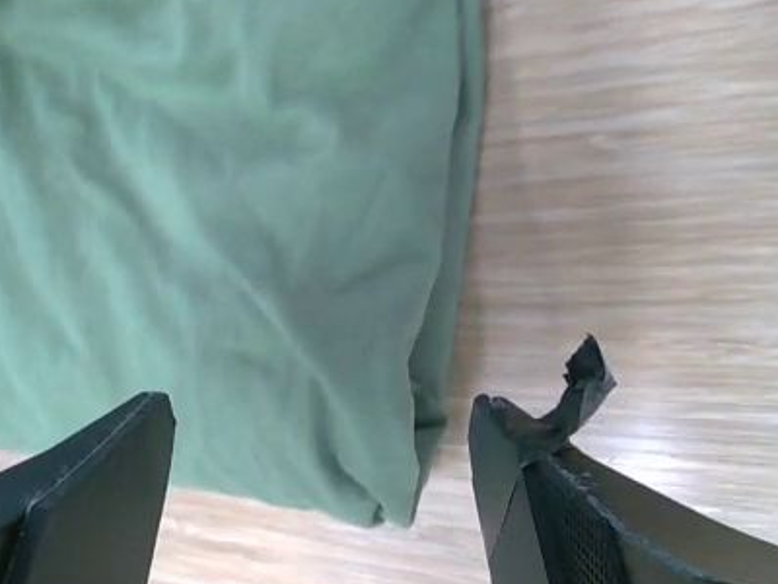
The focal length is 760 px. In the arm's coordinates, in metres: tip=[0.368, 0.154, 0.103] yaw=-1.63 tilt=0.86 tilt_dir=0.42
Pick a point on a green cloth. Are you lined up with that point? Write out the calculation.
Green cloth: pixel (205, 63)
Spot straight below the gripper: (452, 354)
Gap right in the image ≈ -0.065 m
Gap up in the image ≈ 0.082 m
Image right, in the arm's axes = (cos(yaw), sin(yaw)) = (cos(-1.63), sin(-1.63)) = (-0.059, -0.998)
Image up, in the arm's axes = (-sin(yaw), cos(yaw)) = (0.998, -0.059)
Move = gap right × image right + gap up × image up = -0.065 × (-0.059, -0.998) + 0.082 × (0.998, -0.059) = (0.086, 0.060) m
Target = tip + move = (0.368, 0.154) + (0.086, 0.060) = (0.454, 0.214) m
Length of the move = √(0.086² + 0.060²) = 0.105 m
Lined up (within 0.02 m)? 0.105 ≥ 0.02, so no
